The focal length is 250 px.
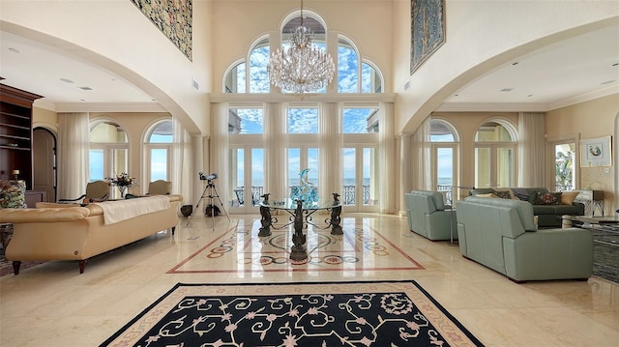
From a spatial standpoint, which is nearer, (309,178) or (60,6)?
(60,6)

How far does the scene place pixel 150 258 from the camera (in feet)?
11.6

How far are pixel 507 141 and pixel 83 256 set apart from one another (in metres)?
10.8

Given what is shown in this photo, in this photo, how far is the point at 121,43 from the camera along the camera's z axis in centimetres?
398

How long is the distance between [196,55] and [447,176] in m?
8.35

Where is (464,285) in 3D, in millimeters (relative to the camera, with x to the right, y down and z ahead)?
(1641, 1186, 2629)

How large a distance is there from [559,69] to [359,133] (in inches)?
180

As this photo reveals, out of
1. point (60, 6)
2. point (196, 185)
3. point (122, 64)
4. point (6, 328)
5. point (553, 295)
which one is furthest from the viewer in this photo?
point (196, 185)

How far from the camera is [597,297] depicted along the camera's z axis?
2.37 m

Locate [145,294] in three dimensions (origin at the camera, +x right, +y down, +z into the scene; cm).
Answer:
(-162, 120, 246)

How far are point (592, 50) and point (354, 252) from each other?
5.43m

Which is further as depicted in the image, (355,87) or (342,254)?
(355,87)

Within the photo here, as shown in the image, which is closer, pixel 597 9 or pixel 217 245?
pixel 597 9

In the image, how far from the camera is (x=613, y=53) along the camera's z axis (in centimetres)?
443

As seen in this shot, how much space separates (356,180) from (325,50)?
13.7 ft

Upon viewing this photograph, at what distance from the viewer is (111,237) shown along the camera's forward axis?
3303mm

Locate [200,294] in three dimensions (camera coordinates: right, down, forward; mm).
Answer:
(-1067, 1186, 2439)

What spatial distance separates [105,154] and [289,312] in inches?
356

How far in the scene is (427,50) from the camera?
563 centimetres

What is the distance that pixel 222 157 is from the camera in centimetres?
749

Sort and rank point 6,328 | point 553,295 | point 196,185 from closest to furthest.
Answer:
point 6,328 → point 553,295 → point 196,185

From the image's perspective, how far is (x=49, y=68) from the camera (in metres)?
5.06

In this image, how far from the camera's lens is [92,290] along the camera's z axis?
2.57 metres
